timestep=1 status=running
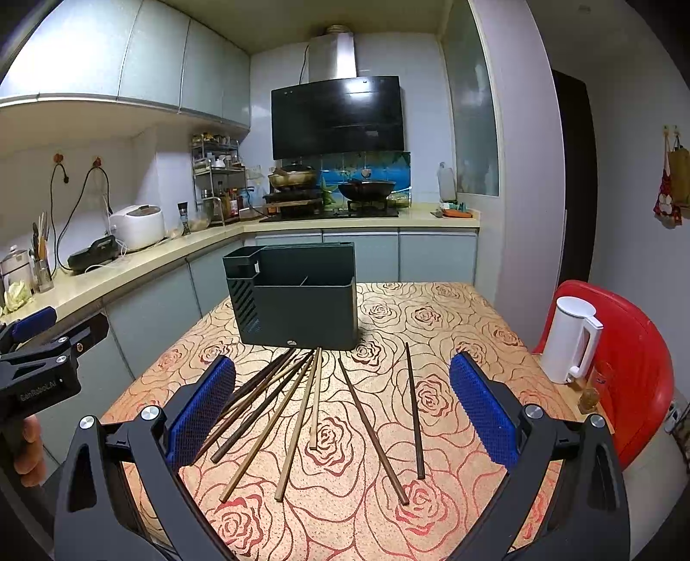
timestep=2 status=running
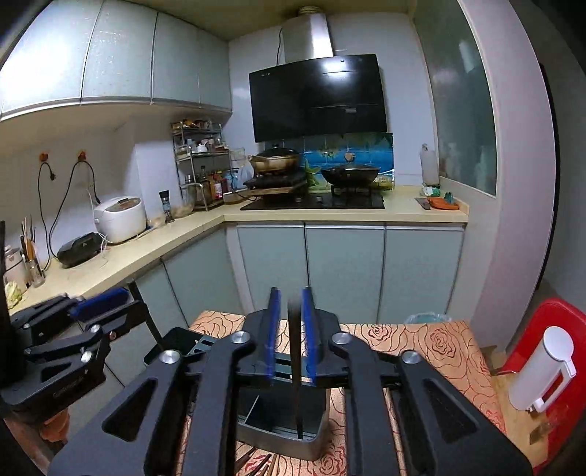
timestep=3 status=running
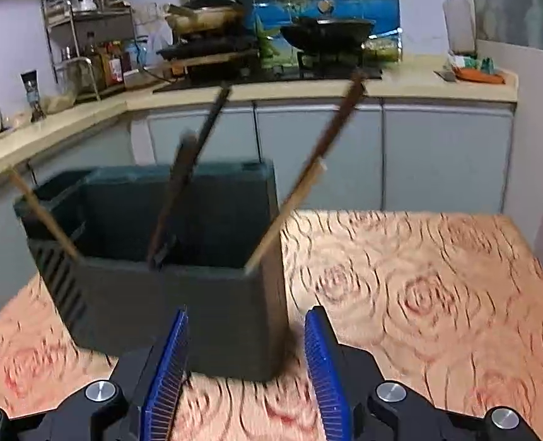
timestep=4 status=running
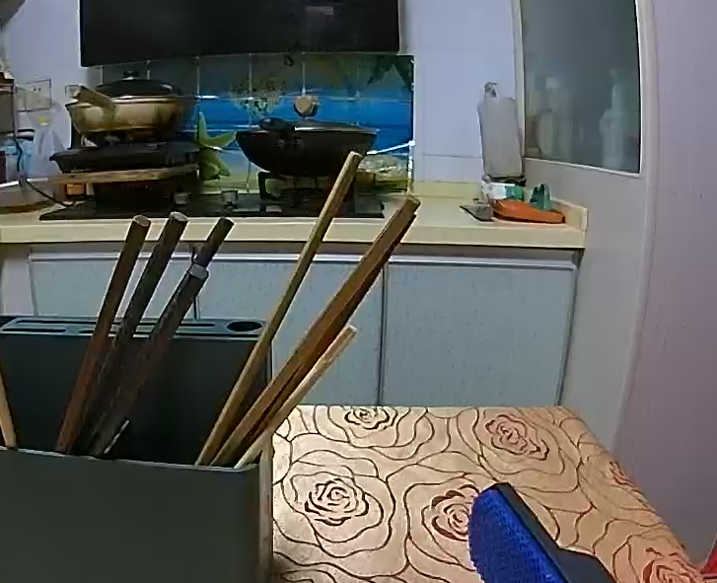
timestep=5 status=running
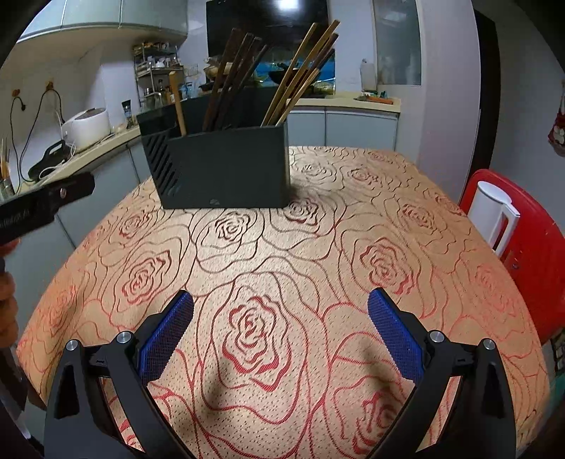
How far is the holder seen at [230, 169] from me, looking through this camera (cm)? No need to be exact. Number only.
27
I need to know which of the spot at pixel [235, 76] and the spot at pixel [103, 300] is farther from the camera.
spot at pixel [235, 76]
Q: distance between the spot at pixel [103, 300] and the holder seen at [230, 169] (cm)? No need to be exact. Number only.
23
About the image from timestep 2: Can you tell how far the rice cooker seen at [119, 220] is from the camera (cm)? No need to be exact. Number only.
84
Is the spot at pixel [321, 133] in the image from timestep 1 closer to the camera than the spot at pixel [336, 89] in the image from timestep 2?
No.
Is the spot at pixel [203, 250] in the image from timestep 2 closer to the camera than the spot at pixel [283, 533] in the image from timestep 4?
No.
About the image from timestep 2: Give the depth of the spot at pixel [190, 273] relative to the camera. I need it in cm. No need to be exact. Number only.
95
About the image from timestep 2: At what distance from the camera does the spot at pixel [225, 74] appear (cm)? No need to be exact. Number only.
133
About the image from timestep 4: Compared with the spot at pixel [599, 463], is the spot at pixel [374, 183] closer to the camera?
No.
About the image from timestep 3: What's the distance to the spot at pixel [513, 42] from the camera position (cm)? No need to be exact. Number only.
89
